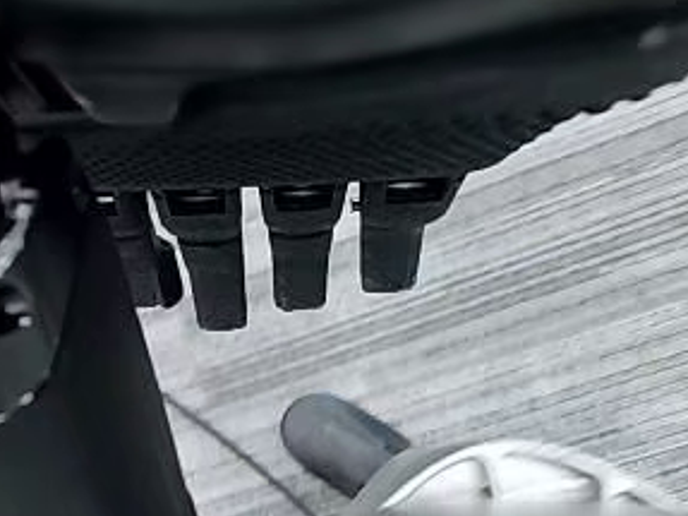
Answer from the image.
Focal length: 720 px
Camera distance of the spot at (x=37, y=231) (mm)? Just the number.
55

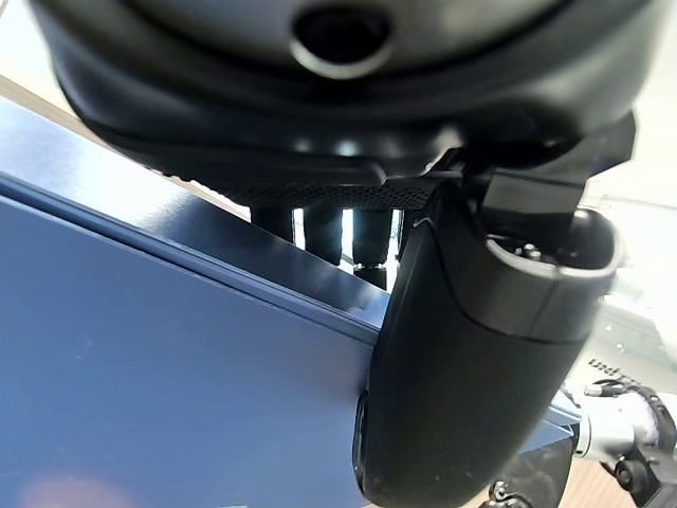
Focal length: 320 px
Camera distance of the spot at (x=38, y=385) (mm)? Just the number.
84

